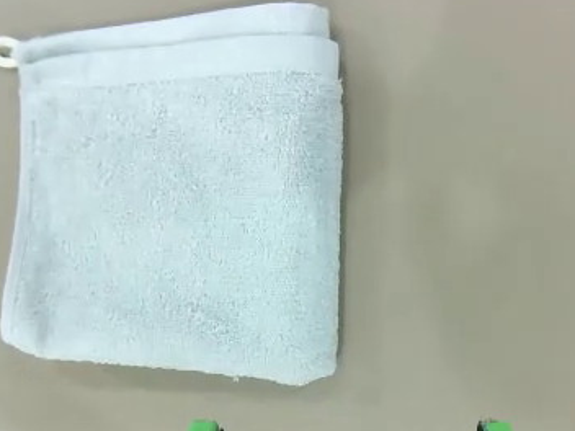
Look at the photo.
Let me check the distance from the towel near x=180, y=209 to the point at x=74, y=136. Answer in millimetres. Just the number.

77

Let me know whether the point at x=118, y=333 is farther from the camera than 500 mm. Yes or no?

no

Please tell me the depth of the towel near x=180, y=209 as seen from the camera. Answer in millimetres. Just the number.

304

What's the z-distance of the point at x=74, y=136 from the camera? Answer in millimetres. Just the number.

316

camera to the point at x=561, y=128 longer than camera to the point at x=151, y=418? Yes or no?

no

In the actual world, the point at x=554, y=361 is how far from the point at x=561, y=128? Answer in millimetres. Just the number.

120

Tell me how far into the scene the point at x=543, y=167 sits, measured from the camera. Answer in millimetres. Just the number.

271

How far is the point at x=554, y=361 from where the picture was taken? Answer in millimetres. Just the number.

277

